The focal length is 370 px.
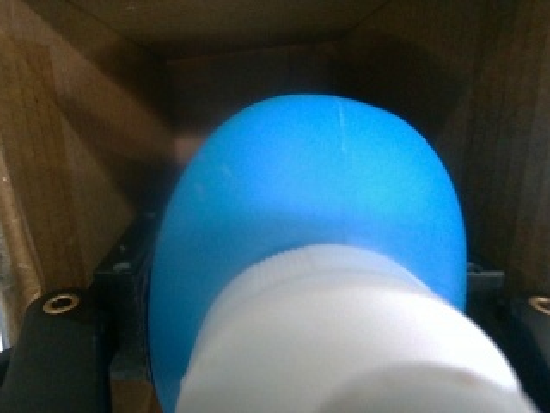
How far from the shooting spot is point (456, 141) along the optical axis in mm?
90

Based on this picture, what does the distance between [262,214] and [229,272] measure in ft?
0.041

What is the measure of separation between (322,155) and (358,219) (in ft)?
0.042

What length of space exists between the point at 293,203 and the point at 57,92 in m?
0.052

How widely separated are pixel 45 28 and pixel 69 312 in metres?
0.054

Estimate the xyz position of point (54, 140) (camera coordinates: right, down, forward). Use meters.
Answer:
(-0.043, -0.013, 0.069)

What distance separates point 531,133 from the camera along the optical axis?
7.5 cm

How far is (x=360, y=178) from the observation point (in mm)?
66

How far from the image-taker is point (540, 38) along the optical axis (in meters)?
0.071

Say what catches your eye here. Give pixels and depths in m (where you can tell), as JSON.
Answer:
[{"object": "white cap", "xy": [342, 336]}, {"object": "blue bottle", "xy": [308, 226], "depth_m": 0.065}]

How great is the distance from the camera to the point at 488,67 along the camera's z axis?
3.34 inches

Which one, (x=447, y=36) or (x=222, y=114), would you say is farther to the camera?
(x=222, y=114)

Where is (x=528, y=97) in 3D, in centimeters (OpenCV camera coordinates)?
(4.8, -2.1, 7.5)

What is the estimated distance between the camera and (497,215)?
78 mm

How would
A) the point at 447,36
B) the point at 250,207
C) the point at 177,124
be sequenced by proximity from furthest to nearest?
the point at 177,124
the point at 447,36
the point at 250,207

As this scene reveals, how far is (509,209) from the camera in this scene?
7.4 cm

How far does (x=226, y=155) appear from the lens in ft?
0.216

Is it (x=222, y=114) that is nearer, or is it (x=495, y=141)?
(x=495, y=141)
